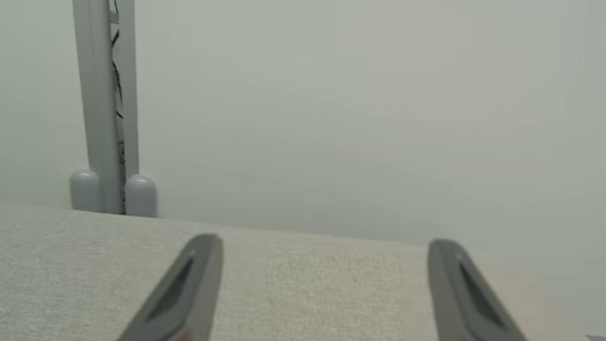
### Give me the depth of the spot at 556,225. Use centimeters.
70.8cm.

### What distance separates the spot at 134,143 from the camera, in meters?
0.678m.

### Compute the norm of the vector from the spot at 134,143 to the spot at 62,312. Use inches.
15.5in.

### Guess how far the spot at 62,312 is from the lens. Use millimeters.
309mm.

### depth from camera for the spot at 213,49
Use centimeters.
62.1cm.

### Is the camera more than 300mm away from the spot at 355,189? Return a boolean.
True

